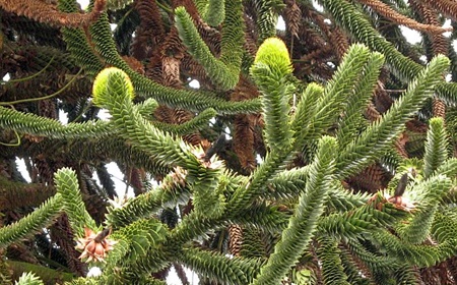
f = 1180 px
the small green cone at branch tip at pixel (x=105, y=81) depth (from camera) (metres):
2.26
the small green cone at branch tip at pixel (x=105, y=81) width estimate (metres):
0.07
